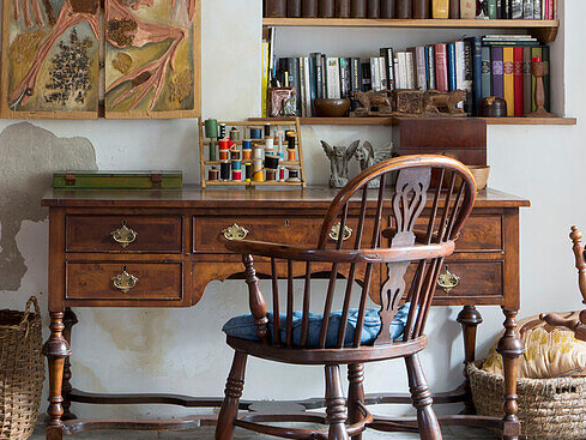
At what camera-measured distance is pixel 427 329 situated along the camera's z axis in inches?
170

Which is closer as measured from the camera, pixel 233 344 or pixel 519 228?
pixel 233 344

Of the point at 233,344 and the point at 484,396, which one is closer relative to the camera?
the point at 233,344

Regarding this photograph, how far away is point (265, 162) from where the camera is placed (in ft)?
13.1

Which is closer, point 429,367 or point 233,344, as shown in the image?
point 233,344

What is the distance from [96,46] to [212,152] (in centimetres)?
60

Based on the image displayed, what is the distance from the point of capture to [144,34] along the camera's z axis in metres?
3.98

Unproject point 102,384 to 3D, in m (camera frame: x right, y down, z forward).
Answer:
(-0.75, 0.64, 4.16)

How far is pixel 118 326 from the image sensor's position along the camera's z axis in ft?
13.6

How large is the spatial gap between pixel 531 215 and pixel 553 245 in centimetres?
14

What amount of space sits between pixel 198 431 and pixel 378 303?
0.93 metres

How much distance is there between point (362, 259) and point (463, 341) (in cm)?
159

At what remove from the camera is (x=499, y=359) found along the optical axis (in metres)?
4.18

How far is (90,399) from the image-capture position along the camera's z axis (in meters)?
3.82

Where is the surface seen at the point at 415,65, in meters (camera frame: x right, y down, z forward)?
(0.50, -0.64, 4.39)

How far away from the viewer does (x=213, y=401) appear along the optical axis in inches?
150

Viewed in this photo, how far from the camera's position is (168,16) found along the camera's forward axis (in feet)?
13.1

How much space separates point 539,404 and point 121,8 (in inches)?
82.5

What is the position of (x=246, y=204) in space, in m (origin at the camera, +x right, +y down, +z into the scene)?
(-0.16, -0.05, 3.56)

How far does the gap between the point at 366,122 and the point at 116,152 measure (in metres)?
0.99

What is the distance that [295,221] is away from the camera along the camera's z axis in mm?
3610
